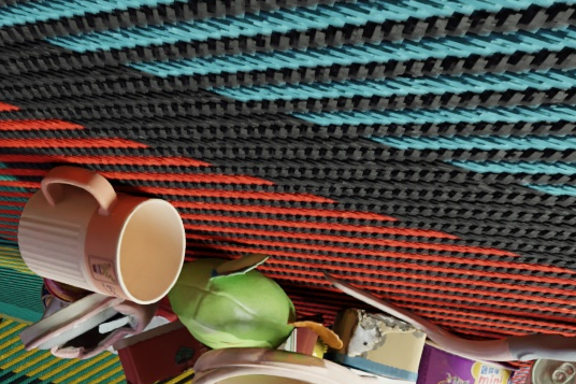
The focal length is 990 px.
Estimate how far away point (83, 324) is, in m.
0.988
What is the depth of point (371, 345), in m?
1.013
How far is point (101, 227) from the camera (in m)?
0.735
